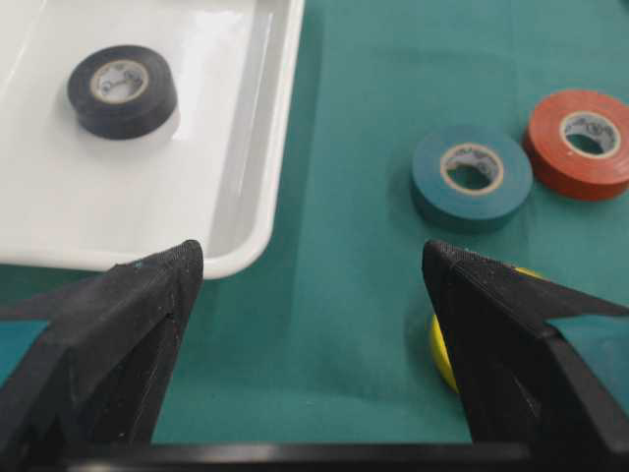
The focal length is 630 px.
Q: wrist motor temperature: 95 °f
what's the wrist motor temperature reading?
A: 95 °f
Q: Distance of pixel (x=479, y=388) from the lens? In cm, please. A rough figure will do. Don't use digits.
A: thirteen centimetres
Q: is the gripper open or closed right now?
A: it's open
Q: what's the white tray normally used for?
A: holding or carrying items
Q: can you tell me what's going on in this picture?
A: a gripper is held over a green surface with several colored rolls of tape on it and a white tray to the left.
